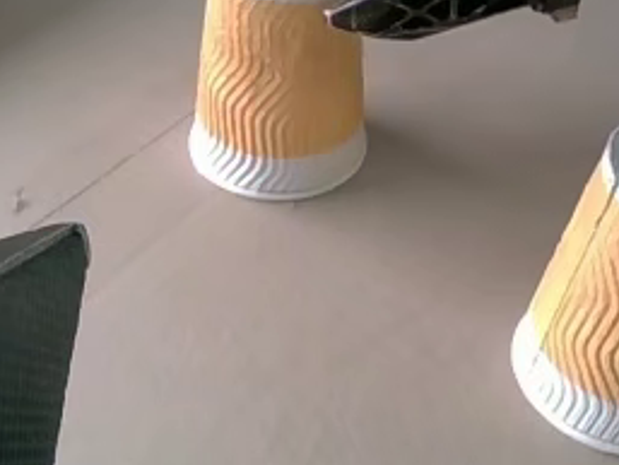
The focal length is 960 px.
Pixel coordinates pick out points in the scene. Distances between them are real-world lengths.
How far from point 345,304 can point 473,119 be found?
0.120 meters

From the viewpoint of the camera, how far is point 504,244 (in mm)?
338

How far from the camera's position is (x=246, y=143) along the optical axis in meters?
0.346

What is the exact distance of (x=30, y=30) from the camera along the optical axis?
424mm

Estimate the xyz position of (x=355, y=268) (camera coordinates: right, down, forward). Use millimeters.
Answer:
(16, 12, 325)

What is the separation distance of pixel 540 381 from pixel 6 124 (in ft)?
0.733

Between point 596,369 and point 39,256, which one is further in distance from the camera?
point 596,369

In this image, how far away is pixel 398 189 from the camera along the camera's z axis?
0.356 meters

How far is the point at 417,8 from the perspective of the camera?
0.999ft

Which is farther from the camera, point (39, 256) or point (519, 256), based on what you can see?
point (519, 256)

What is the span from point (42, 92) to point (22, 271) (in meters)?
0.321

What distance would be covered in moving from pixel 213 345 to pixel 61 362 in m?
0.204

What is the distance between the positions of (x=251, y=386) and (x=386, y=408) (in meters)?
0.040

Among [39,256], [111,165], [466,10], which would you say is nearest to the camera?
[39,256]

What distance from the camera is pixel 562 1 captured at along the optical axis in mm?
317

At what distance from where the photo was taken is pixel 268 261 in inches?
12.80

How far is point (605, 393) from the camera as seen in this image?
274 mm

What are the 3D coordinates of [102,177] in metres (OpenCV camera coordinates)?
(-0.076, -0.021, 0.352)

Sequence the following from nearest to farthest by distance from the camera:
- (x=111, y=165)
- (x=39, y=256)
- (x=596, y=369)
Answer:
(x=39, y=256) → (x=596, y=369) → (x=111, y=165)

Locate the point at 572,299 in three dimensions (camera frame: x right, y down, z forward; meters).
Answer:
(0.075, 0.019, 0.271)

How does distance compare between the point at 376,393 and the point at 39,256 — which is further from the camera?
the point at 376,393

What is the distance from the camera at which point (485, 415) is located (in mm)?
284

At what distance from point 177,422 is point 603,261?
0.127m
